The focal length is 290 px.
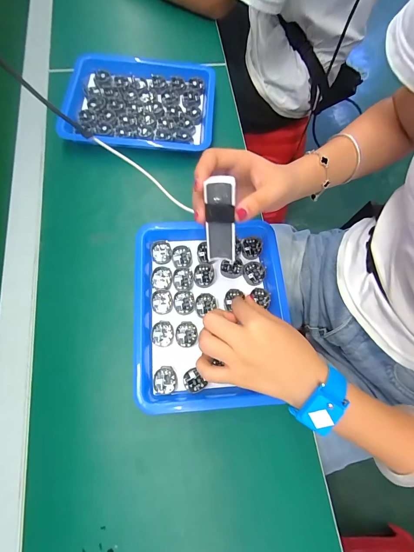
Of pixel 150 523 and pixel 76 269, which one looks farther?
pixel 76 269

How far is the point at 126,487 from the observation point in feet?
0.965

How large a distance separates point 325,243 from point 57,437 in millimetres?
459

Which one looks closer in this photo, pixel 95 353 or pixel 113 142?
pixel 95 353

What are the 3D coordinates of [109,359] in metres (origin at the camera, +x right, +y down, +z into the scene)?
(-0.118, 0.101, 0.357)

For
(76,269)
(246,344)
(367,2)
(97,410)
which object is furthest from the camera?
(367,2)

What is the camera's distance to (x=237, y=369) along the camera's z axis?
10.79 inches

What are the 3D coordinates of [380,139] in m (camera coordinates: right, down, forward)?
(0.211, -0.166, 0.358)

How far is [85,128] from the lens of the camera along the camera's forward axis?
425 millimetres

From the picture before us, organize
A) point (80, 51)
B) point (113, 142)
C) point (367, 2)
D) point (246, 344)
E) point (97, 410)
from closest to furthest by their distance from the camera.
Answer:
point (246, 344) → point (97, 410) → point (113, 142) → point (367, 2) → point (80, 51)

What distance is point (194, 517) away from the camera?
0.288m

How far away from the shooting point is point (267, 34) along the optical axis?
61.6 cm

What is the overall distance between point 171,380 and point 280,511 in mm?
165

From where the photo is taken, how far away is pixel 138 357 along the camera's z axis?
13.04 inches

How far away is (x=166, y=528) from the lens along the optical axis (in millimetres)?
284

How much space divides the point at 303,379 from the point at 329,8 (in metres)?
0.644

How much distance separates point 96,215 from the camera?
0.396 metres

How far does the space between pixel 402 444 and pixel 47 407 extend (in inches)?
14.04

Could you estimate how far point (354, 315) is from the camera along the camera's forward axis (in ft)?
1.276

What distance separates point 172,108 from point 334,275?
1.156 feet

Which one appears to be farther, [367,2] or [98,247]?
[367,2]

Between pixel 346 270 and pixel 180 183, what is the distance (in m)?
0.268

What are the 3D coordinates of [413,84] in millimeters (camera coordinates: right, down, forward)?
(192, -178, 274)
